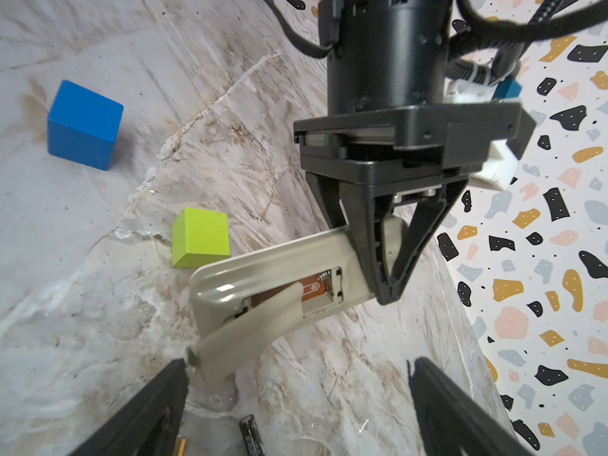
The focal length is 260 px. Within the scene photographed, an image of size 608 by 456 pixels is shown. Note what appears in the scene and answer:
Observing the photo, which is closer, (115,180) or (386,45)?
(386,45)

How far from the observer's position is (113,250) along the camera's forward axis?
6.08 inches

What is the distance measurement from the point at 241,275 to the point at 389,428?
0.24m

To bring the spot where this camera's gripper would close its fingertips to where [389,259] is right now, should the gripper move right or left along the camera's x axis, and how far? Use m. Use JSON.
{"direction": "right", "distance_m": 0.053}

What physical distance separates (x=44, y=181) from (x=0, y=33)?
0.317 ft

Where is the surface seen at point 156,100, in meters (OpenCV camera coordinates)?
(-0.124, -0.100, 0.212)

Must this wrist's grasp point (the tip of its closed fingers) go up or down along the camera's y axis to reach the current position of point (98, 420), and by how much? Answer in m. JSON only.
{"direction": "down", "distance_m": 0.039}

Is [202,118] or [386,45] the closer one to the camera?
[386,45]

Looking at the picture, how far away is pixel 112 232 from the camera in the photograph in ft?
0.52

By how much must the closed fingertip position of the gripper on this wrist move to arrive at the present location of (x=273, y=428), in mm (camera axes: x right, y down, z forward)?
(-19, 83, 87)

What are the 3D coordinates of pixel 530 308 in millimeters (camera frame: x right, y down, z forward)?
(429, 143, 493)

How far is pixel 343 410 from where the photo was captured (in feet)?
0.75

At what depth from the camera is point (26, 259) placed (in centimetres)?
12.8

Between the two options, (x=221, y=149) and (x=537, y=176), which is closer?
(x=221, y=149)

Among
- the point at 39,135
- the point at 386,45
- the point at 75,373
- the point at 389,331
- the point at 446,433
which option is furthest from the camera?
the point at 389,331

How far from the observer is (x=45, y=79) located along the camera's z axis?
0.533ft

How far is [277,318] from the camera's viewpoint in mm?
123

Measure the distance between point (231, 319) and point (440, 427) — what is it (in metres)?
0.09

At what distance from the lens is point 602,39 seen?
427 mm

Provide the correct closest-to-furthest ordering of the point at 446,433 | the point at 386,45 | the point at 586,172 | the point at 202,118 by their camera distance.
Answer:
the point at 446,433 → the point at 386,45 → the point at 202,118 → the point at 586,172

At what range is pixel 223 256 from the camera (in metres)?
0.17

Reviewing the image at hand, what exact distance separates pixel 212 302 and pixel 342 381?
0.18 m

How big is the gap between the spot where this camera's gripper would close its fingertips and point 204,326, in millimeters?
54

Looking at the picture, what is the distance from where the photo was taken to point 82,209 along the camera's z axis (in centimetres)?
15.1

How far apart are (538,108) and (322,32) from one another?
578mm

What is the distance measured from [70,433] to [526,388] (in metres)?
0.68

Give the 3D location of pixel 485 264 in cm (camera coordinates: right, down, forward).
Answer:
(37.9, 7.1, 54.1)
